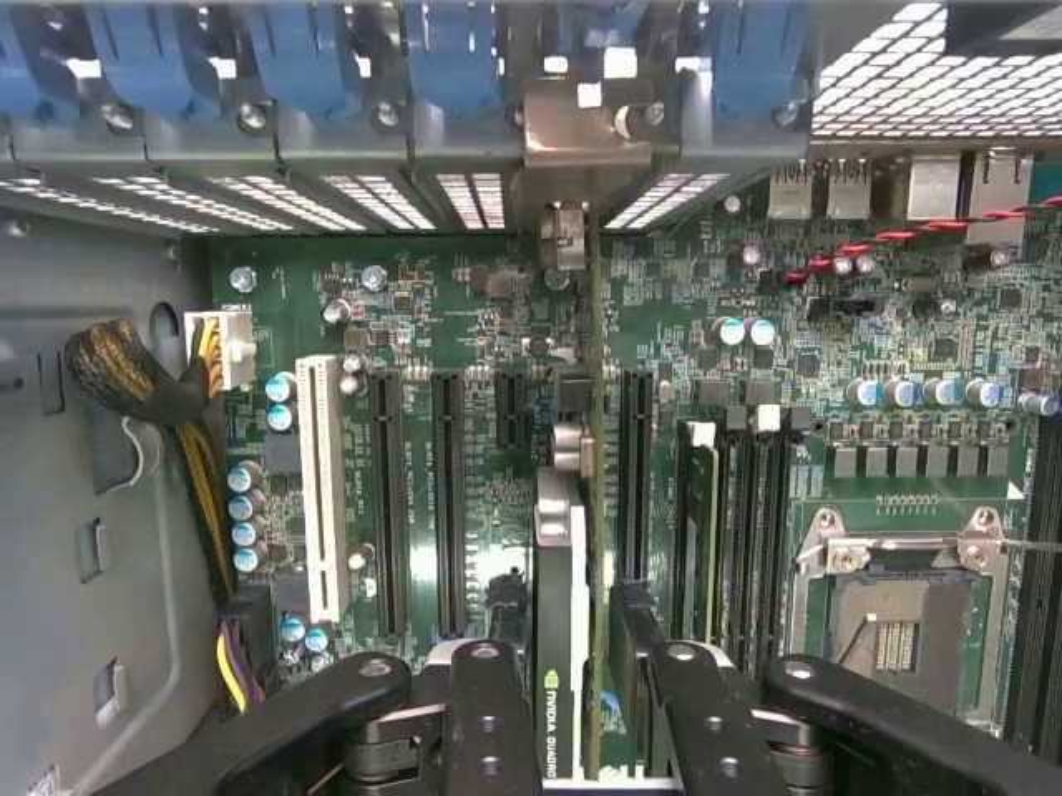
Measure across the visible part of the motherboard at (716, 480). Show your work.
True span ≈ 27.4 cm
Opposite edges: (233, 517), (1036, 456)
Span in the image = √((1036 - 233)² + (517 - 456)²) = 805 px
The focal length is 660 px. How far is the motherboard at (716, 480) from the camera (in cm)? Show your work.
Distance = focal length · true span / span in the image = 660 · 27.4 / 805 = 22.5 cm
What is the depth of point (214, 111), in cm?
9.5
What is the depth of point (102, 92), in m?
0.097
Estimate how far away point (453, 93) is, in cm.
9.1
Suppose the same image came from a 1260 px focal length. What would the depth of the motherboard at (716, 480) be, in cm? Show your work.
Distance = focal length · true span / span in the image = 1260 · 27.4 / 805 = 42.9 cm
